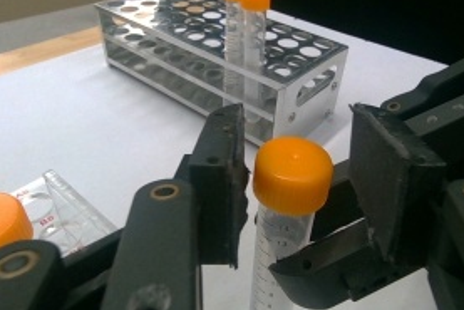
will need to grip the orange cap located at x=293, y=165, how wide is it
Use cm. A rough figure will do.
2 cm

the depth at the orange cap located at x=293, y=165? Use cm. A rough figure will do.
10 cm

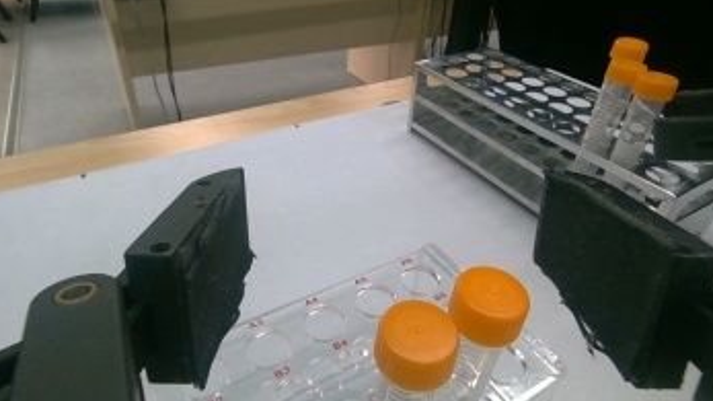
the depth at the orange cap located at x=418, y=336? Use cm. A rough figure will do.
11 cm

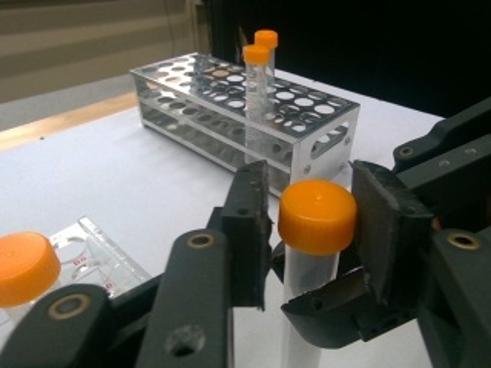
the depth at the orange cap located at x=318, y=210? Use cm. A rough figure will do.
9 cm

